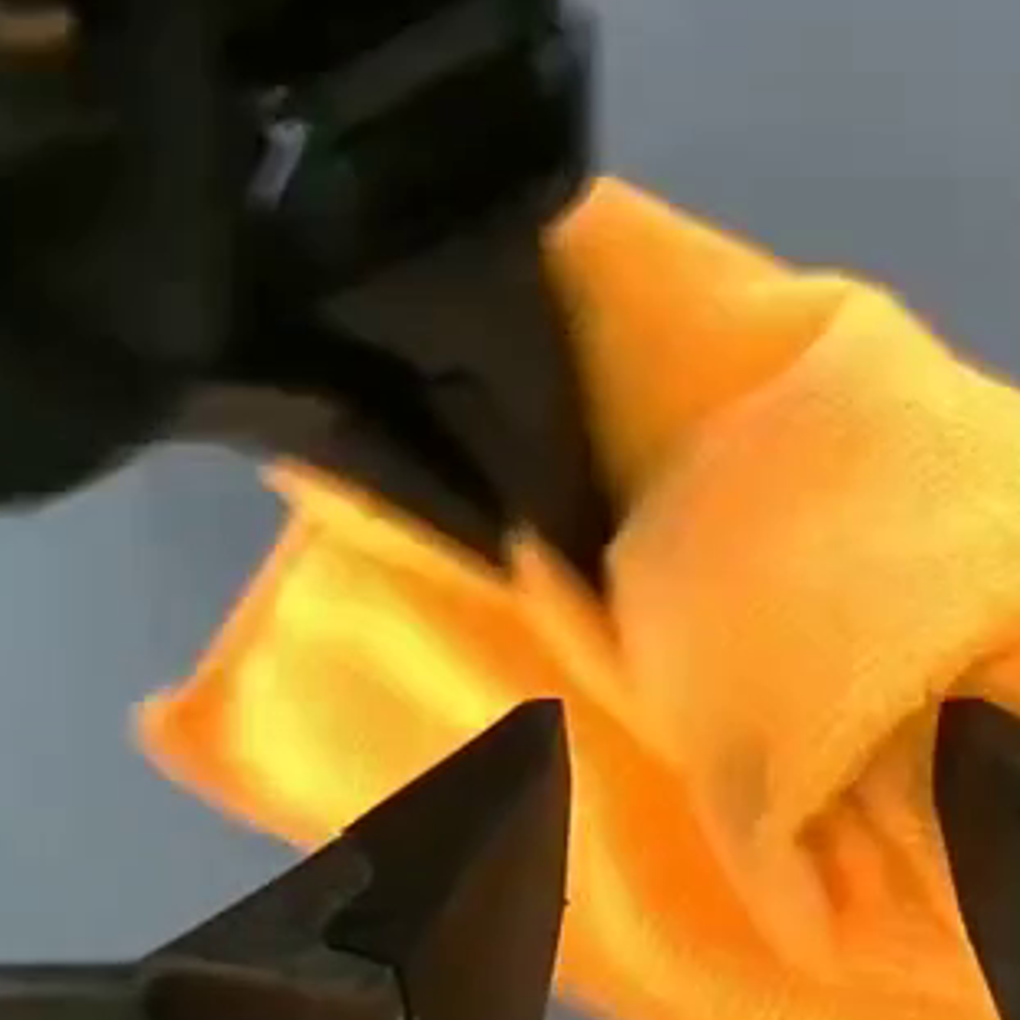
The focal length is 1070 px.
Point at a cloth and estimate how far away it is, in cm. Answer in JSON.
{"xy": [900, 546], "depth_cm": 12.1}
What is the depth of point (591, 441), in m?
0.163
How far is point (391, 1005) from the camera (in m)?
0.057
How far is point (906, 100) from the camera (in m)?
0.189
